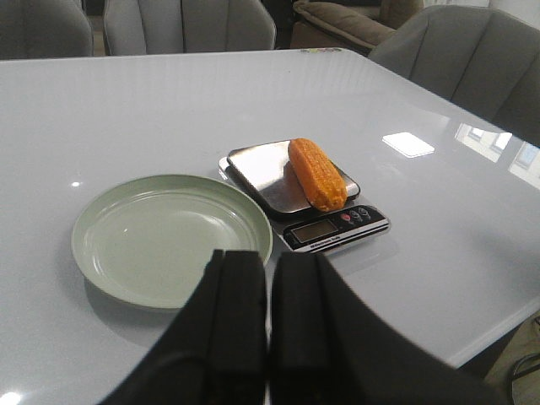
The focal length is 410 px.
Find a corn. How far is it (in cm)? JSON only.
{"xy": [321, 181], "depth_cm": 46.4}
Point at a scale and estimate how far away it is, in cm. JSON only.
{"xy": [259, 169], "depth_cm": 52.9}
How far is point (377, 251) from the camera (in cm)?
49.6
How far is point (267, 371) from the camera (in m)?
0.077
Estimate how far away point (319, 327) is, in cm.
8.4
